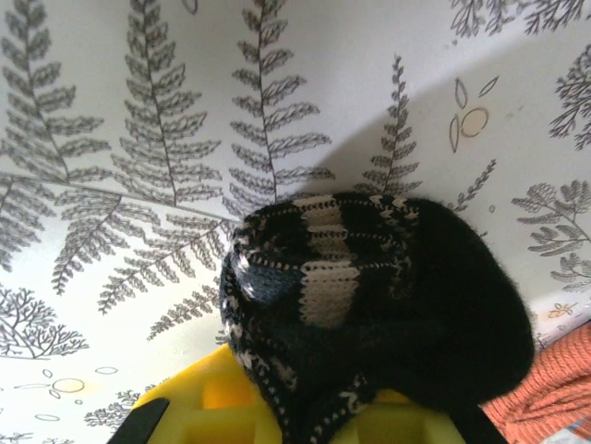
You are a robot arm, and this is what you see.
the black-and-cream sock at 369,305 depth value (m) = 0.085
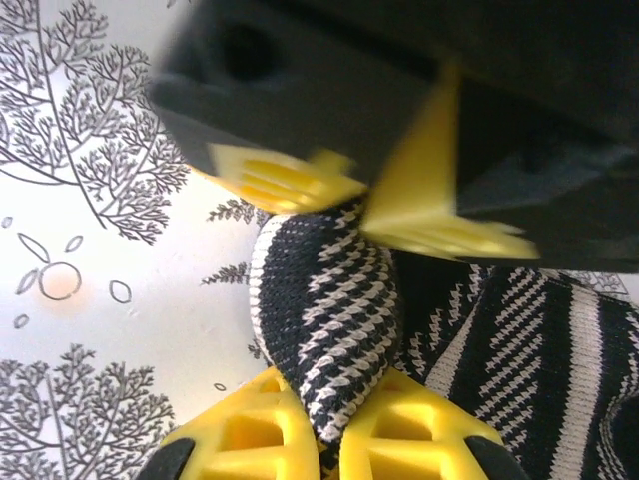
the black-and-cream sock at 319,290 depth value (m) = 0.076
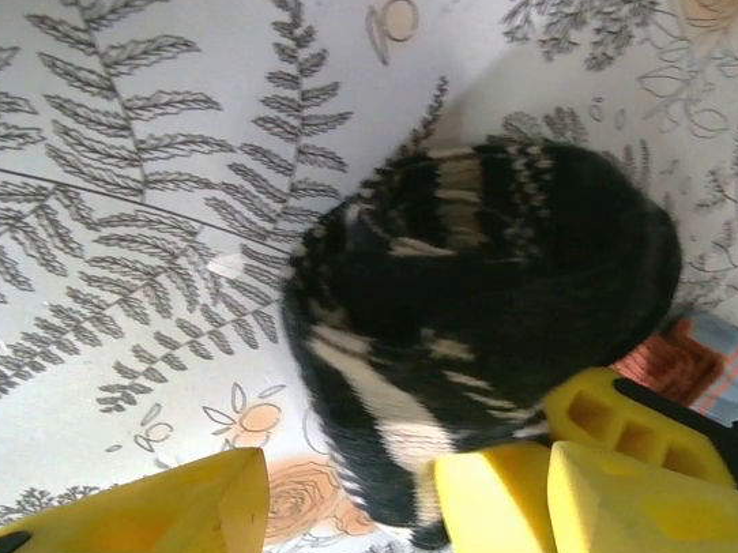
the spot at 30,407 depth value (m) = 0.110
